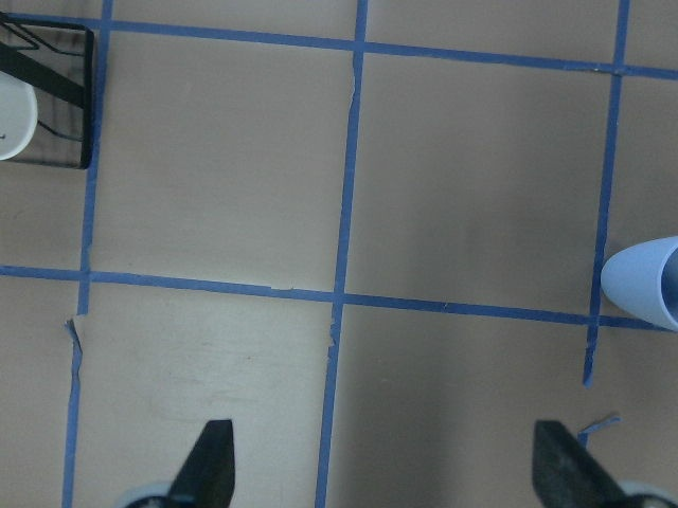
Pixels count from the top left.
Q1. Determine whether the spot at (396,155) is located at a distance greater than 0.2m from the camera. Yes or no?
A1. Yes.

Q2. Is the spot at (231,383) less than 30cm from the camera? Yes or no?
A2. No.

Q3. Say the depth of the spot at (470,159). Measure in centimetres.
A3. About 45.9cm.

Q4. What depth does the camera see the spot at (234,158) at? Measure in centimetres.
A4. About 46.1cm.

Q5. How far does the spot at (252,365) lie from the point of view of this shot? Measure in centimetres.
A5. About 46.3cm.

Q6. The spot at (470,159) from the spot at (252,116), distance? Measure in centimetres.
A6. About 20.8cm.

